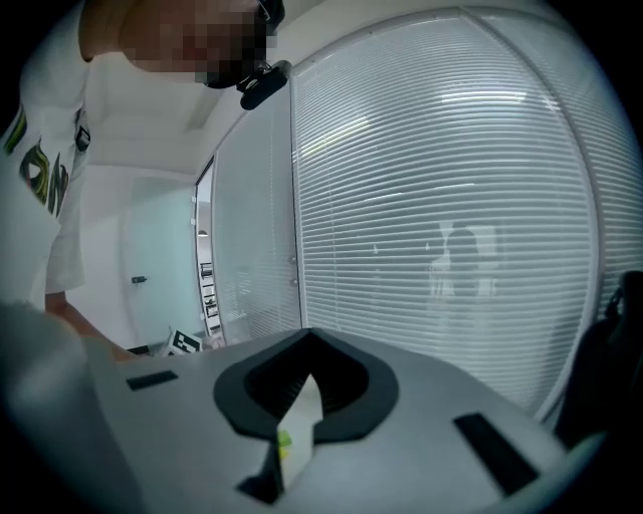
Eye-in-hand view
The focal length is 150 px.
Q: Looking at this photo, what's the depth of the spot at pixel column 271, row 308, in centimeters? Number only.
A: 77.3
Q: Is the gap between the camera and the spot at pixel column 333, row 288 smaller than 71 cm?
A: yes
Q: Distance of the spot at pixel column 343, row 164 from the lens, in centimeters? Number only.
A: 49.3
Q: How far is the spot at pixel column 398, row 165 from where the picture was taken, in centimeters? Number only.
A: 39.0
